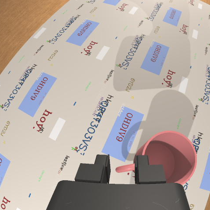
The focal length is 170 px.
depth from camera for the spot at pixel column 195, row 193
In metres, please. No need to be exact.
0.27 m
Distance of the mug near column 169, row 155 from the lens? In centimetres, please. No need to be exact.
30 cm
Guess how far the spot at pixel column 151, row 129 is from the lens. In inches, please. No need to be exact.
13 in
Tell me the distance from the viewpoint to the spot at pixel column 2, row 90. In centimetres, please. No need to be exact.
38 cm
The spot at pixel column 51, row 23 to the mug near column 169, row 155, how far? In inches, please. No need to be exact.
19 in
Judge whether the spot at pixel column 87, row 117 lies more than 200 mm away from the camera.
yes
